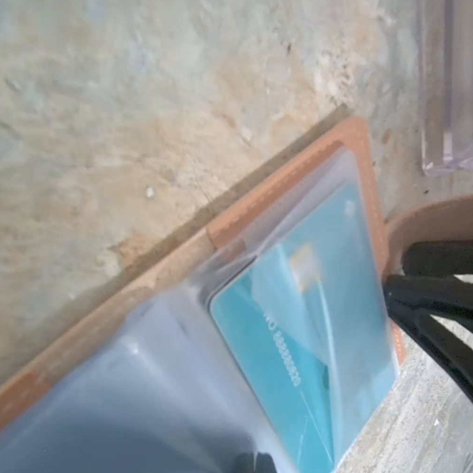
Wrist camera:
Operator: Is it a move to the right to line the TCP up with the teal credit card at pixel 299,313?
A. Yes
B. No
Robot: A
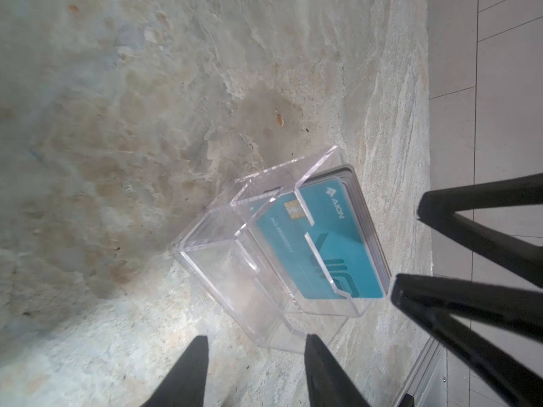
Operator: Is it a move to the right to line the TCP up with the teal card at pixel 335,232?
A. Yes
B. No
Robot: A
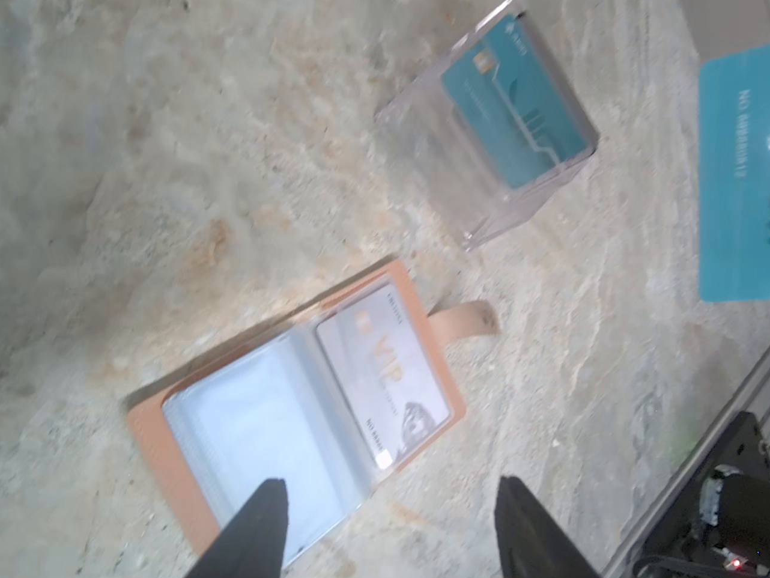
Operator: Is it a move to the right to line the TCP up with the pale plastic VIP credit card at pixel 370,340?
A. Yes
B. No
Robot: B
